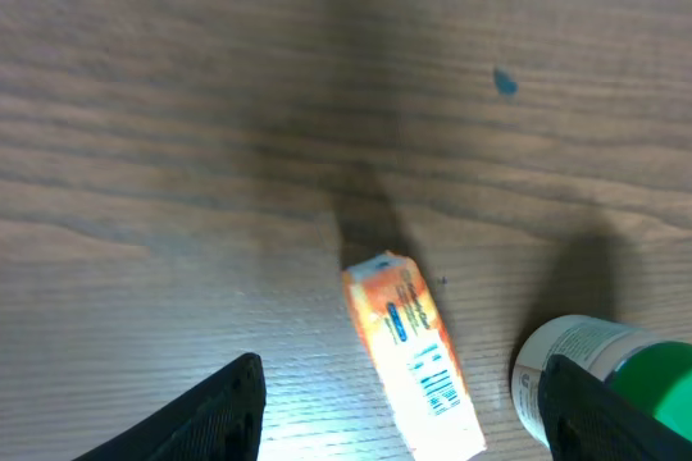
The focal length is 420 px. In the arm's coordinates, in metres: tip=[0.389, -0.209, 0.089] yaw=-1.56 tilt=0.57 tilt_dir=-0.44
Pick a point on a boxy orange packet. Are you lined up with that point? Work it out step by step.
Boxy orange packet: pixel (394, 313)
Where the gripper would land: (340, 315)
Gap right in the picture ≈ 0.010 m
Gap up in the picture ≈ 0.009 m
Picture right, in the arm's axes = (cos(yaw), sin(yaw)) = (cos(-1.56), sin(-1.56)) = (0.011, -1.000)
Picture up, in the arm's axes = (-sin(yaw), cos(yaw)) = (1.000, 0.011)
Move = gap right × picture right + gap up × picture up = 0.010 × (0.011, -1.000) + 0.009 × (1.000, 0.011) = (0.009, -0.010) m
New position = tip + move = (0.389, -0.209) + (0.009, -0.010) = (0.398, -0.219) m
Length of the move = √(0.009² + (-0.010)²) = 0.013 m
Lined up (within 0.02 m)? 0.013 < 0.02, so yes
